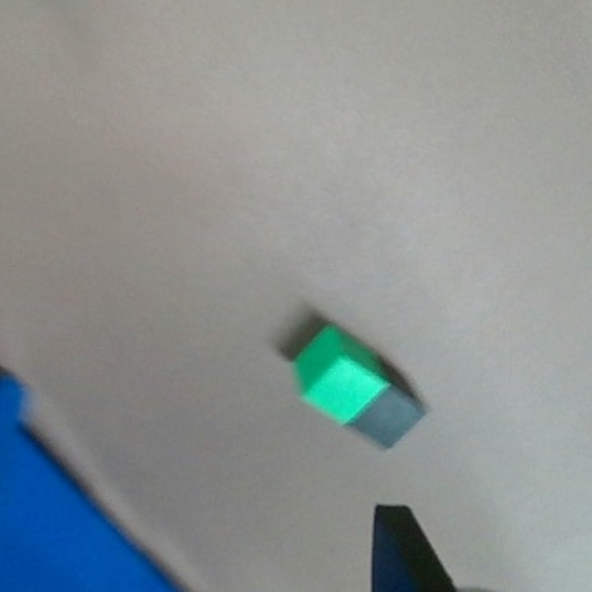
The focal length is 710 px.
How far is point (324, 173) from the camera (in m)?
0.360
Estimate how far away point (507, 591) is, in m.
0.495
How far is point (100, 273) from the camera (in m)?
0.379
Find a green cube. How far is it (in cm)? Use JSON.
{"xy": [340, 373], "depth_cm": 36.8}
